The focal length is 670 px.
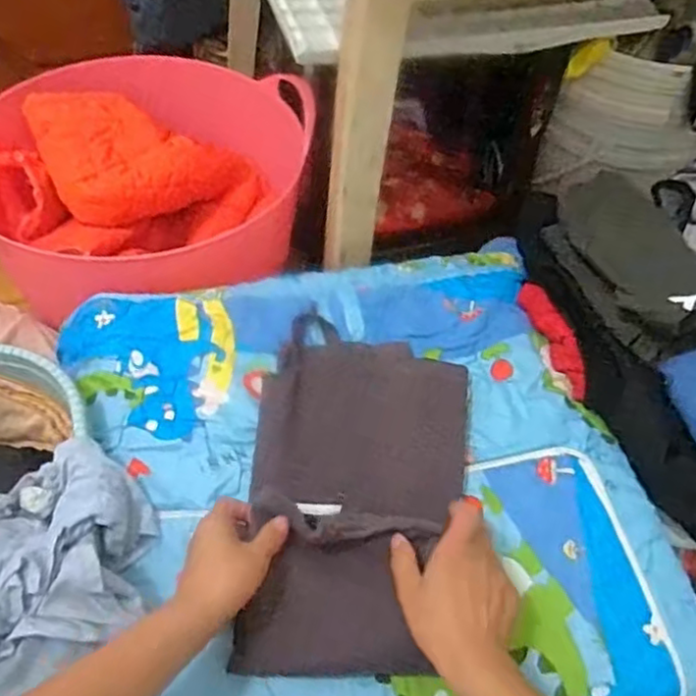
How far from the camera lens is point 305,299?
0.75 metres

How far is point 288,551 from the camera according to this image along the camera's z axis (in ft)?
1.79

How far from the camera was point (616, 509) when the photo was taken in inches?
24.85

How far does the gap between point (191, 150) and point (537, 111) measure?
0.51 meters

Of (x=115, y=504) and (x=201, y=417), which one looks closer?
(x=115, y=504)

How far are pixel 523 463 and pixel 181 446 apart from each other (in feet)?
1.08

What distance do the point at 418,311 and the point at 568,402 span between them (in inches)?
7.50

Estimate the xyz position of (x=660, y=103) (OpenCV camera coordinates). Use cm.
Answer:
(43.1, -33.7, 95.4)

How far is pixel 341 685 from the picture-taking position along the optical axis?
0.52 metres

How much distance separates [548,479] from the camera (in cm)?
64.6

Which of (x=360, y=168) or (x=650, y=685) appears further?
(x=360, y=168)

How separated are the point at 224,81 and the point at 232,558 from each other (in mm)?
729

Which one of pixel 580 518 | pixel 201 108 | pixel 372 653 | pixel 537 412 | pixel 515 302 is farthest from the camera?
pixel 201 108

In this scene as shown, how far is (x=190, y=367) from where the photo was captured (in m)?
0.69

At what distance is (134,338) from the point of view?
0.70 metres

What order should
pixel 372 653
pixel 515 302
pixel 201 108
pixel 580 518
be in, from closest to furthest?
pixel 372 653 < pixel 580 518 < pixel 515 302 < pixel 201 108

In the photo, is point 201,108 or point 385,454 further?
point 201,108

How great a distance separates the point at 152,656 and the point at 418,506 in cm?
28.1

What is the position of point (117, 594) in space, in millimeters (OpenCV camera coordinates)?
(-181, 193, 514)

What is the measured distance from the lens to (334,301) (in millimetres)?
749

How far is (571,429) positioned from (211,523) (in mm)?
373

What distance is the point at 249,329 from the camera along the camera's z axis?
0.72 metres

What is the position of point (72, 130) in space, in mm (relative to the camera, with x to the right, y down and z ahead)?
(-373, -294, 908)
